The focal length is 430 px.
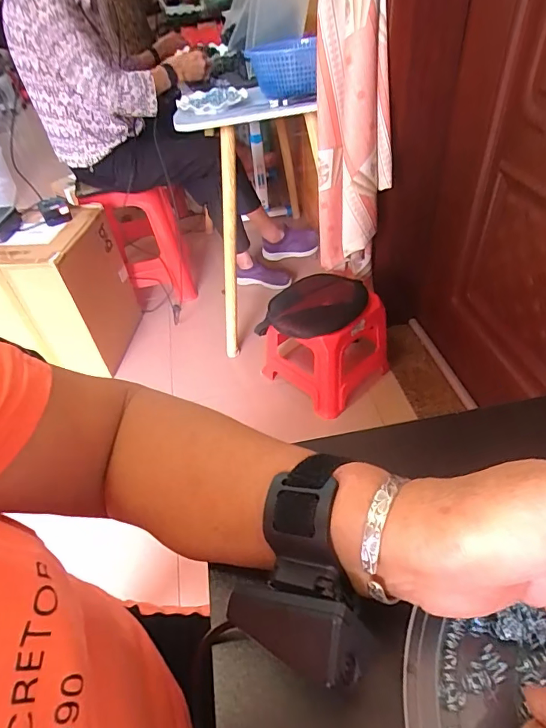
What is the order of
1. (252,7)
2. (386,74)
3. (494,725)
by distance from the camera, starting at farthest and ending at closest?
(252,7) → (386,74) → (494,725)

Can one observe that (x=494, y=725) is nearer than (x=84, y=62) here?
Yes

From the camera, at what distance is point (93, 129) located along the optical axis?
4.558ft

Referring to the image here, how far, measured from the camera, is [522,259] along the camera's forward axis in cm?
95.7

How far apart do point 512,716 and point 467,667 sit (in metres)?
0.03

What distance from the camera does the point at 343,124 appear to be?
1096mm

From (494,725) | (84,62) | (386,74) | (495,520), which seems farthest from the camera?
(84,62)

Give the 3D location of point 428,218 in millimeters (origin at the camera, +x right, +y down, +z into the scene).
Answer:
(538, -504, 1506)

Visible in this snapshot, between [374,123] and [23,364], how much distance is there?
3.453 feet

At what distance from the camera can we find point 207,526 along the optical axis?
23.9 centimetres

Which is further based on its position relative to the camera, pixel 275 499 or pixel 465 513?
pixel 275 499

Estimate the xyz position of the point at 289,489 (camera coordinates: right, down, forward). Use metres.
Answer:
(0.008, 0.061, 0.212)

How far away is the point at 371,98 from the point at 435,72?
209 millimetres

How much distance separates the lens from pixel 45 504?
269 millimetres

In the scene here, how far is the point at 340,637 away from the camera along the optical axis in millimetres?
178

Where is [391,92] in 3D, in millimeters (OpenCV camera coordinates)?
(302, -693, 1105)

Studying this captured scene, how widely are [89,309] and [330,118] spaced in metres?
0.95

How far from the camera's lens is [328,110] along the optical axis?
1080 mm

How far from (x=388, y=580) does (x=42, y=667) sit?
0.15m

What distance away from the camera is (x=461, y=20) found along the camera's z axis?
3.155 ft

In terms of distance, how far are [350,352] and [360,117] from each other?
2.092 ft

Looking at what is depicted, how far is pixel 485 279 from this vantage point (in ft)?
3.55
